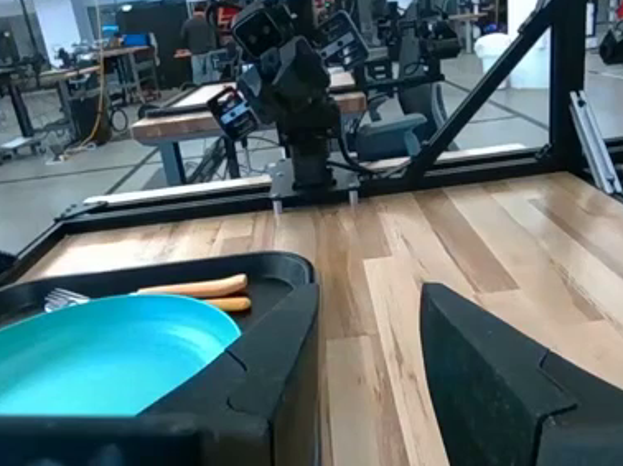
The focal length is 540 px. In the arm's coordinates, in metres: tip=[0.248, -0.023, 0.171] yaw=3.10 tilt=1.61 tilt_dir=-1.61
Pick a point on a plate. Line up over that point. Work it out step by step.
Plate: pixel (91, 359)
Spot straight below the gripper: below the image
Offset right in the image ≈ -0.231 m
Offset up in the image ≈ 0.281 m
Image right, in the arm's axes = (cos(yaw), sin(yaw)) = (cos(3.10), sin(3.10)) = (-0.999, 0.042)
Image up, in the arm's axes = (-sin(yaw), cos(yaw)) = (-0.042, -0.999)
Move = offset right × image right + offset up × image up = -0.231 × (-0.999, 0.042) + 0.281 × (-0.042, -0.999) = (0.219, -0.290) m
New position = tip + move = (0.248, -0.023) + (0.219, -0.290) = (0.467, -0.313) m
Distance to move = √(0.219² + (-0.290)²) = 0.363 m
Lined up already (within 0.02 m)? 0.363 ≥ 0.02, so no
